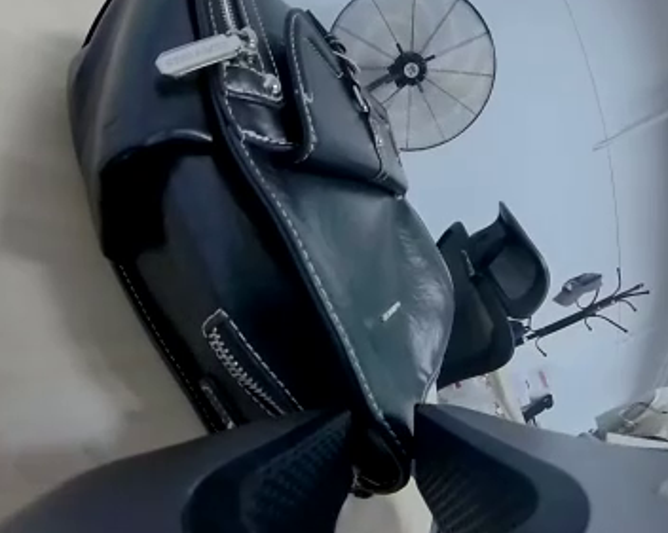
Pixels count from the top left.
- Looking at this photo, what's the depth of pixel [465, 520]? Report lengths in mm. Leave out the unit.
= 61
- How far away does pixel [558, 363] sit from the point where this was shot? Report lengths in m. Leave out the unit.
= 2.254
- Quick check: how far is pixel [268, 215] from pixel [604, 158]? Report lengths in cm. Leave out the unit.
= 238.2
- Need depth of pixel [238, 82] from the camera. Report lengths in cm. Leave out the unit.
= 9.0
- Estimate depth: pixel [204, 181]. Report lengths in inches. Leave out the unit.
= 3.6
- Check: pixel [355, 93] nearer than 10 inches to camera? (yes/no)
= yes
